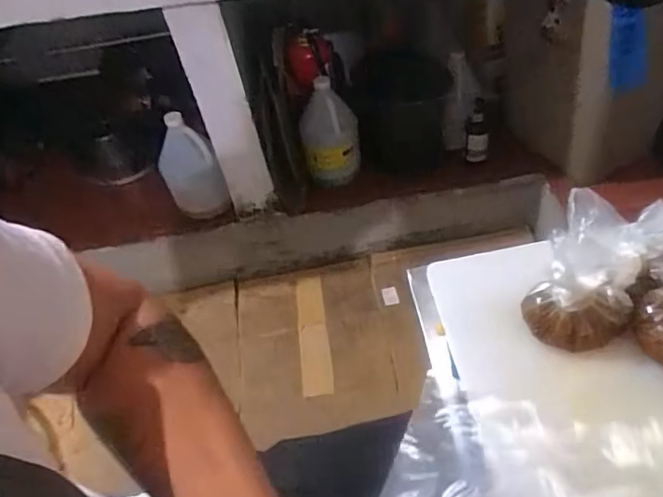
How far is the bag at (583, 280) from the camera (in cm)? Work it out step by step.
Endpoints: (613, 206), (550, 346)
Real size ≈ 13.7 cm
Size in pixels = √((613 − 550)² + (346 − 206)²) = 154 px
Focal length ≈ 550 px
Distance = focal length × real size / size in pixels = 550 × 13.7 / 154 = 48.9 cm
